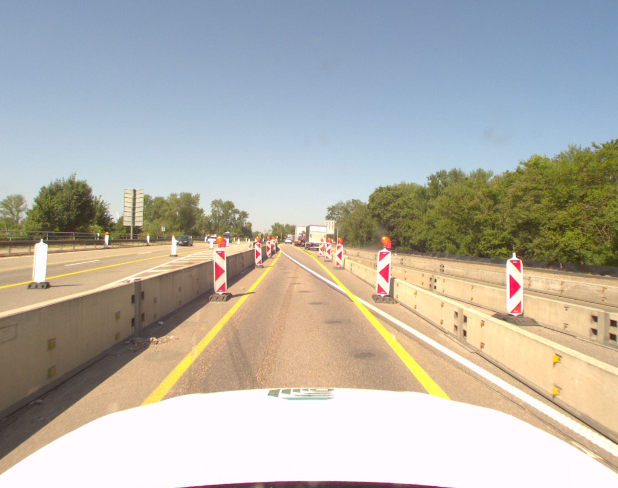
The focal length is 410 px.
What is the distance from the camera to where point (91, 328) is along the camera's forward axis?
4815mm

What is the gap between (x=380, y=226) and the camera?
221 feet

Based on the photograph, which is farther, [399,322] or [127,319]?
[399,322]

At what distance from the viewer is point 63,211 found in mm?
38085

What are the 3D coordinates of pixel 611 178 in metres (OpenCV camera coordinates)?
(19.76, -4.30, 27.35)

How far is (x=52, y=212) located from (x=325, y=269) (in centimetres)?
3029

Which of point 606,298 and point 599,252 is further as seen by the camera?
point 599,252

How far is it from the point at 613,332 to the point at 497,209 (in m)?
31.7

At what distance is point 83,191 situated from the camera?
130ft

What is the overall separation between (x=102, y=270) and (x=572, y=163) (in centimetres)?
2873

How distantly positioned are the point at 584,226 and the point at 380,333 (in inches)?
1114

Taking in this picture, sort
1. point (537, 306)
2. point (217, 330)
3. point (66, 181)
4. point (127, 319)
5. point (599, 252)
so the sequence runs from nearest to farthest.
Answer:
1. point (127, 319)
2. point (217, 330)
3. point (537, 306)
4. point (599, 252)
5. point (66, 181)

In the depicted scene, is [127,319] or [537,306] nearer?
[127,319]

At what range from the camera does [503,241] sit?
3726cm

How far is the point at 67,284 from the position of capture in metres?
11.9

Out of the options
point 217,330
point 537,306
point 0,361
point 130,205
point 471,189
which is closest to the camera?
point 0,361

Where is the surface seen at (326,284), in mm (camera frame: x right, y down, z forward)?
(489, 1239, 12543)

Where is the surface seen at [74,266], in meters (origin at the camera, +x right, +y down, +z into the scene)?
(-10.61, 0.99, 18.00)

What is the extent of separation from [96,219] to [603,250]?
52149 mm

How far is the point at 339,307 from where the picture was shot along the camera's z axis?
8.57m

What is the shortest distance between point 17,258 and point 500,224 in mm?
34387

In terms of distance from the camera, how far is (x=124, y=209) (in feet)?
185

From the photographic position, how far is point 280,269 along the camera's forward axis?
60.9 feet
